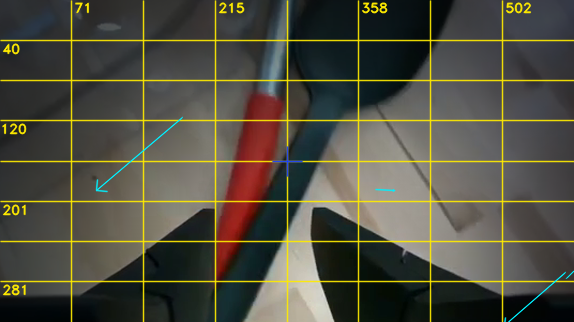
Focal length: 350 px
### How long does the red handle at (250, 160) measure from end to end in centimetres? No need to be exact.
9

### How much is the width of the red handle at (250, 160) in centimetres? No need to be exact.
2

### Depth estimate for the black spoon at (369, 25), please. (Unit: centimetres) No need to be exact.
18

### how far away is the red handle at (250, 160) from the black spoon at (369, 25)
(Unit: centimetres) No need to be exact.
10

